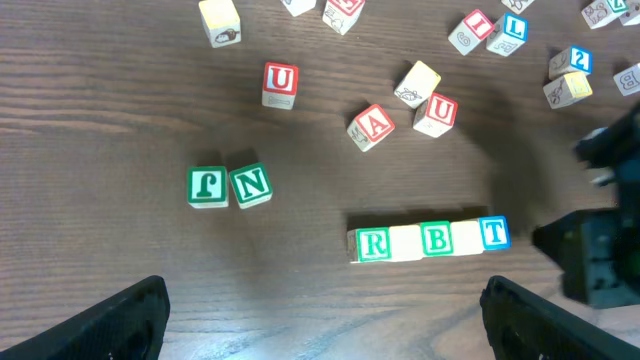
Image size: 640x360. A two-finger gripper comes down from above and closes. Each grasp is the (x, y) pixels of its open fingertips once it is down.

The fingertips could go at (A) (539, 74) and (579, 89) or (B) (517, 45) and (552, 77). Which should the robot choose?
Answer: A

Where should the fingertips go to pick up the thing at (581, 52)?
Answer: [[553, 49], [561, 115]]

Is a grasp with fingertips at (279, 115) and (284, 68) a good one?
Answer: Yes

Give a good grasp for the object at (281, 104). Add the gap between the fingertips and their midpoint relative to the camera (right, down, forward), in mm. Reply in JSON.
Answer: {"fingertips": [[252, 87], [305, 95]], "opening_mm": 52, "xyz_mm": [-42, -86, 315]}

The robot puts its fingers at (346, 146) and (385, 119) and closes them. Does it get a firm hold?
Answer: Yes

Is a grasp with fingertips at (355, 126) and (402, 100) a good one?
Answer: No

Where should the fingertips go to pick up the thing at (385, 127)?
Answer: [[350, 102], [387, 160]]

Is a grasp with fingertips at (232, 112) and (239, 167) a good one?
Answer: No

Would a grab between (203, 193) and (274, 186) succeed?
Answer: No

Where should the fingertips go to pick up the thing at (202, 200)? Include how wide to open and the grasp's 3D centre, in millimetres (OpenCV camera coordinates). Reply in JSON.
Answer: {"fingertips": [[229, 161], [234, 220]], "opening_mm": 54, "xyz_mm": [-80, 9, 287]}

